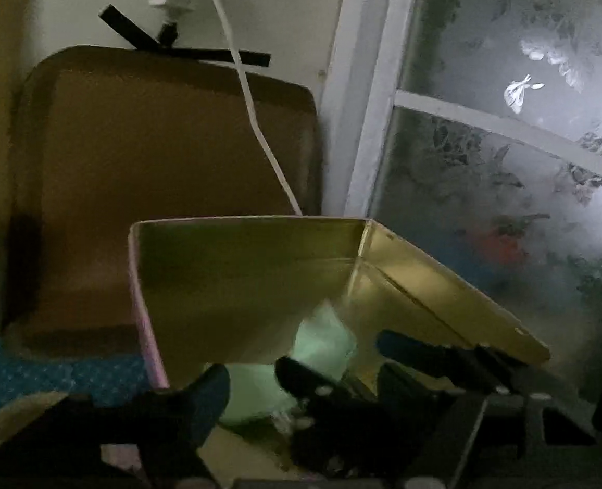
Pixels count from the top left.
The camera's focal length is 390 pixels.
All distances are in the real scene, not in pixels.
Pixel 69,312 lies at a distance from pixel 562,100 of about 22 inches.
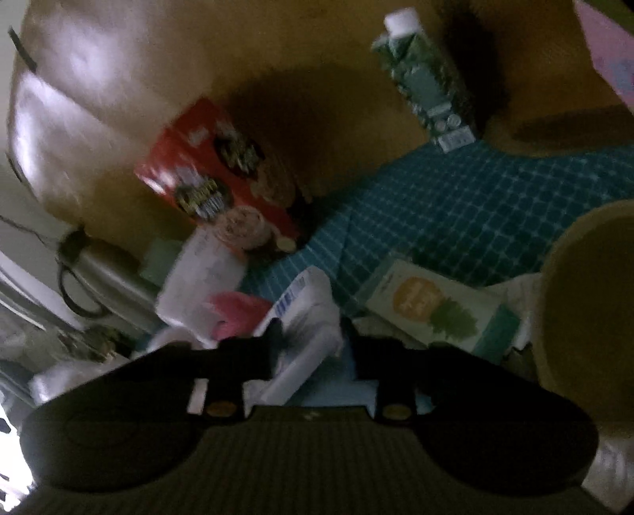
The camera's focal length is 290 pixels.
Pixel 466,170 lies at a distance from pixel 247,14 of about 10 inches.
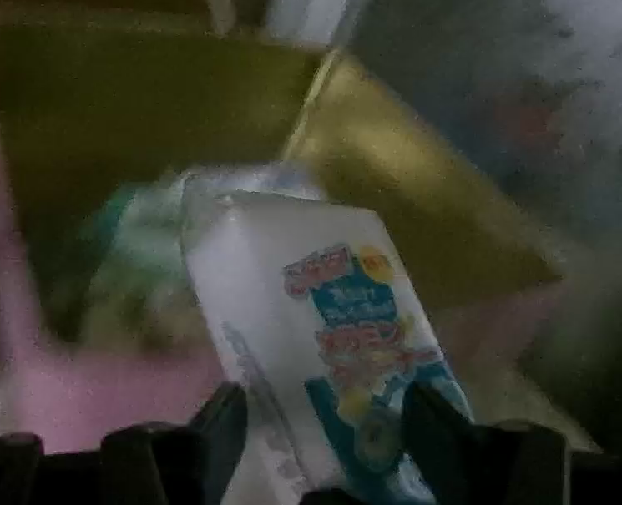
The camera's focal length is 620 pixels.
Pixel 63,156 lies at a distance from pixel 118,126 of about 2 inches.
